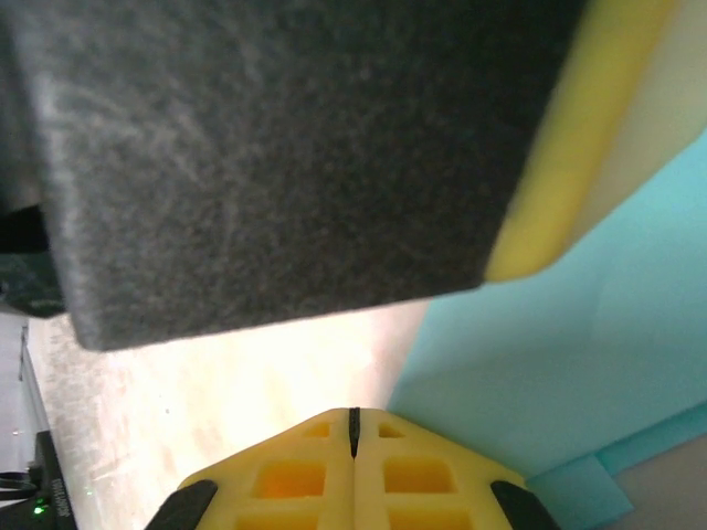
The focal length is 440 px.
<question>What's the distance between the surface at (283, 421) and the surface at (44, 399) in cm?</question>
<answer>44.2 cm</answer>
<question>What's the distance between the surface at (34, 390) and the surface at (64, 222) in cm?</question>
<answer>58.4 cm</answer>
<question>What's the distance between the surface at (355, 345) and the surface at (419, 407) in cm?</question>
<answer>2.3 cm</answer>
<question>How much distance separates the camera from the surface at (419, 407) in cm?</question>
<answer>8.9 cm</answer>
